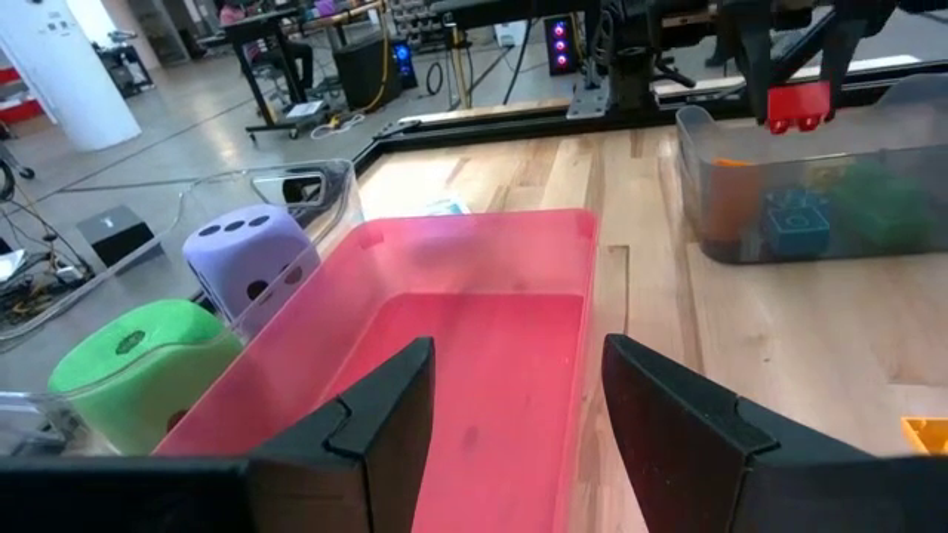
[request] TCP to the brick, side/vertical/depth components?
[reply] Right: 18.8 cm, up: 5.2 cm, forward: 21.5 cm.
